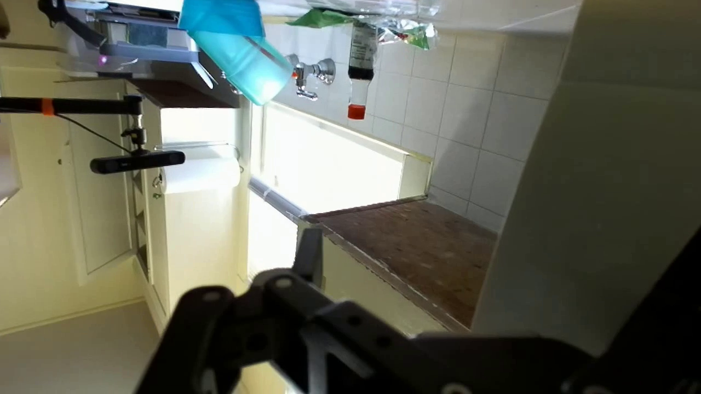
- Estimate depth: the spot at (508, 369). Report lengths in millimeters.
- 85 mm
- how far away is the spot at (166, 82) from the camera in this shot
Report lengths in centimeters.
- 196.5 cm
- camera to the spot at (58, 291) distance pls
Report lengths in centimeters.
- 220.0 cm
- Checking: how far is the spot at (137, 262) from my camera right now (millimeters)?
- 2396 mm
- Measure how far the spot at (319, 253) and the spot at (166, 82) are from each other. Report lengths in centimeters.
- 212.1 cm
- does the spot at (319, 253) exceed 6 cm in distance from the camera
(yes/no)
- yes
